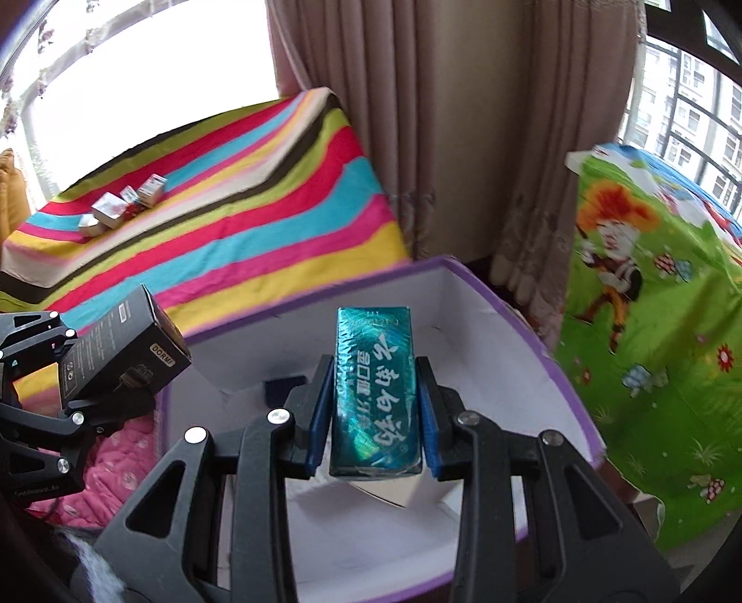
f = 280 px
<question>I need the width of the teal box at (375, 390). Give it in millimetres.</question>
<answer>approx. 29 mm</answer>
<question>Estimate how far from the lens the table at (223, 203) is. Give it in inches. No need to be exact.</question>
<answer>approx. 16 in</answer>
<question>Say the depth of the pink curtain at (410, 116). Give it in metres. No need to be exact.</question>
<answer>approx. 0.55 m</answer>
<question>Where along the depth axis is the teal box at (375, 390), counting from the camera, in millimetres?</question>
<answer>approx. 96 mm</answer>
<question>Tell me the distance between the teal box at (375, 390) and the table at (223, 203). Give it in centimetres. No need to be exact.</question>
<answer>approx. 45 cm</answer>
